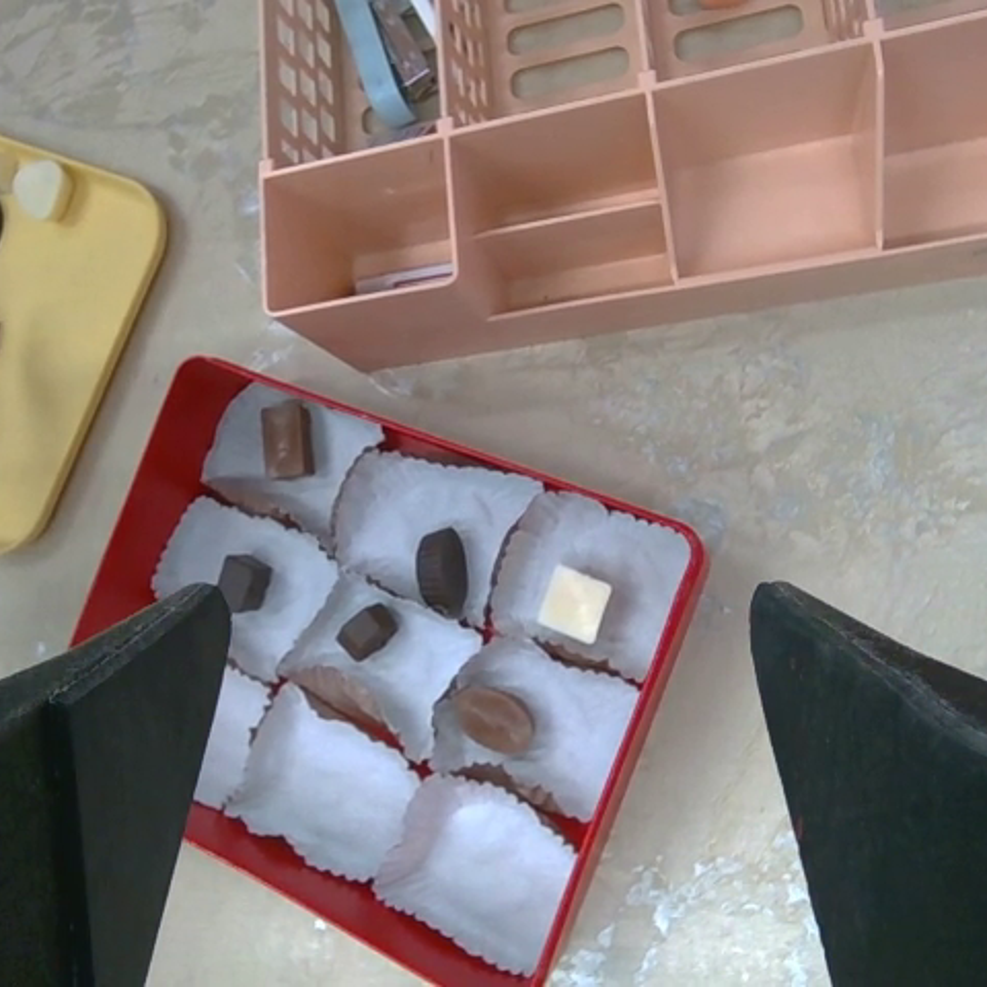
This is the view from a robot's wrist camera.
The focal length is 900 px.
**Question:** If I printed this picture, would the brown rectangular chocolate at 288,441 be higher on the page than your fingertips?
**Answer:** Yes.

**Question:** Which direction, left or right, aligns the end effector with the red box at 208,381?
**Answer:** Relative to the gripper, the red box at 208,381 is on the left.

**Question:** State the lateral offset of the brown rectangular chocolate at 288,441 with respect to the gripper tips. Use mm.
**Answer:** The left/right displacement of the brown rectangular chocolate at 288,441 relative to the tool tip is 98 mm to the left.

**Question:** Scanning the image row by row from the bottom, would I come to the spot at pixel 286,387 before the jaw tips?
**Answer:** No.

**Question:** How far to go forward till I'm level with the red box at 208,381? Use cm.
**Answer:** Counting only the direction the gripper points, the red box at 208,381 is ahead of the jaw tips by 22.7 cm.

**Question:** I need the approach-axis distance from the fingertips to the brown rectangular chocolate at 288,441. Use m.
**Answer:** The forward offset of the brown rectangular chocolate at 288,441 from the gripper's fingertips along the gripper's axis is 0.213 m.

